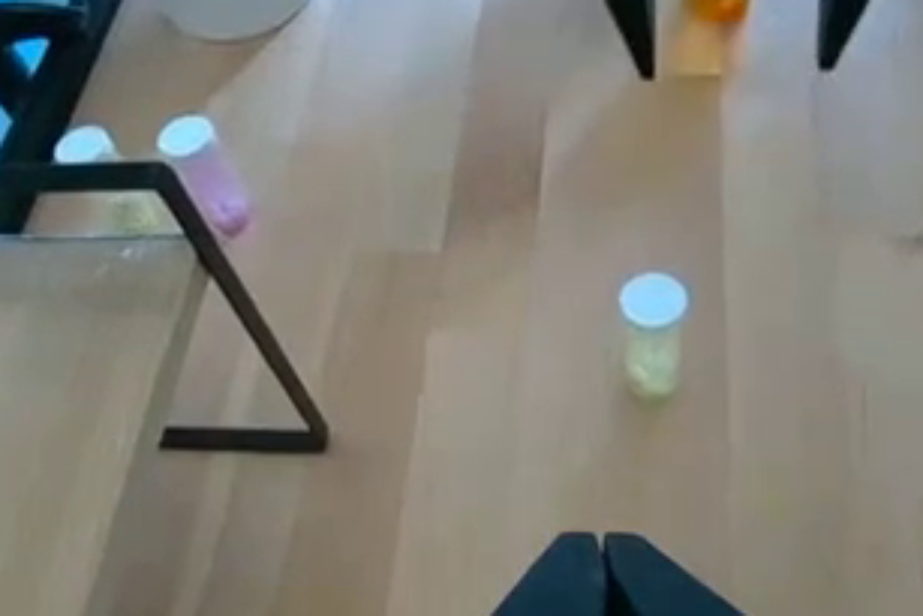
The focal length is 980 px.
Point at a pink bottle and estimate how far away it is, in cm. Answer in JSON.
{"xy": [223, 193], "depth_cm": 50.5}
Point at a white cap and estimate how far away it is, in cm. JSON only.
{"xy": [653, 289], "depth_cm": 39.1}
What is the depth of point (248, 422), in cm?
46.0
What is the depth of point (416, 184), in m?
0.523
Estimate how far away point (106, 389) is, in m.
0.296
